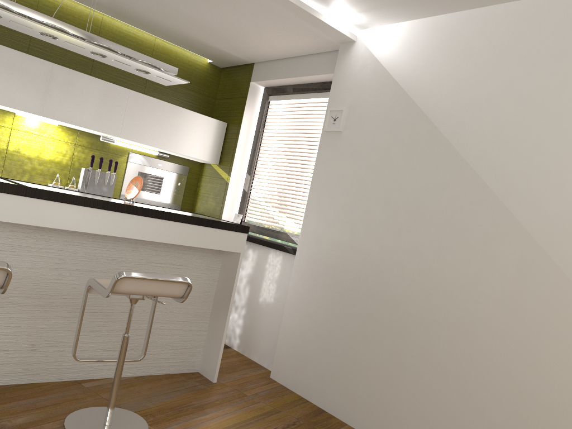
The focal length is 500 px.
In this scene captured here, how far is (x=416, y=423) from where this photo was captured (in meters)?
2.91

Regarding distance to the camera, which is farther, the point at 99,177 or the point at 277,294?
the point at 99,177

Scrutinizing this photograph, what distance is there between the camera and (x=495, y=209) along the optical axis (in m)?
2.76

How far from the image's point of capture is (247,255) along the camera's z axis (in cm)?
449

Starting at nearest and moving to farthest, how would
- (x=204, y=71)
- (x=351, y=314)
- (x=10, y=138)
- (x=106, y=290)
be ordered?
(x=106, y=290), (x=351, y=314), (x=10, y=138), (x=204, y=71)

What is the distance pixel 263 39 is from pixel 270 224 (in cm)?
163

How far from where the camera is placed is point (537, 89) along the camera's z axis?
2697mm

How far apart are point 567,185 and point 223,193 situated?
124 inches

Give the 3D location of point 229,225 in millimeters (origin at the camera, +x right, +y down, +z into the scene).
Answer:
(-389, 79, 3403)

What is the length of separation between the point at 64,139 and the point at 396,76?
2880 millimetres

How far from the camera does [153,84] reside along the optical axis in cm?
482

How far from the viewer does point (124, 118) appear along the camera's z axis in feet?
14.2

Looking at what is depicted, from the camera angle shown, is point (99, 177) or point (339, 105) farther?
point (99, 177)

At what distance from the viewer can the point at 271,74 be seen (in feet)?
15.3

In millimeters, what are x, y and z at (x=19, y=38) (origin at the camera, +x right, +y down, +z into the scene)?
(-2159, -1430, 4019)

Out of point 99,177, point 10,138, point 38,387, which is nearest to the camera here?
point 38,387

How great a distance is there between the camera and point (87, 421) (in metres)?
2.55

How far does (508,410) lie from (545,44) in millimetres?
1957

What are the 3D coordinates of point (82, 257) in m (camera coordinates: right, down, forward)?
(-1.22, 0.26, 2.98)

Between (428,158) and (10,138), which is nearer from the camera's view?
(428,158)

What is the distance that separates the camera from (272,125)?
484 centimetres

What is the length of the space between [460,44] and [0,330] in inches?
125

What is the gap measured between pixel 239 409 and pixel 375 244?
4.53ft
